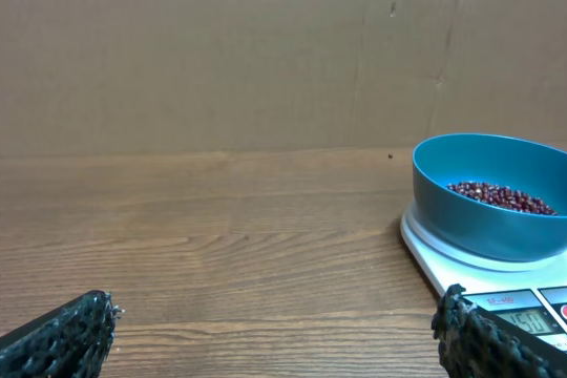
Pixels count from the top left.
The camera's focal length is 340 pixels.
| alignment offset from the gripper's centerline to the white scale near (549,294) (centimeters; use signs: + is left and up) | [-23, -14] |
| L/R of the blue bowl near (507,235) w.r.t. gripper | right |
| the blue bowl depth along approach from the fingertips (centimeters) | 16 |
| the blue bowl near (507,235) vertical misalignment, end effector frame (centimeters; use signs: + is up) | -8 |
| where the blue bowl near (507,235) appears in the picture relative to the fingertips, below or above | above |
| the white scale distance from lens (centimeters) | 29 |
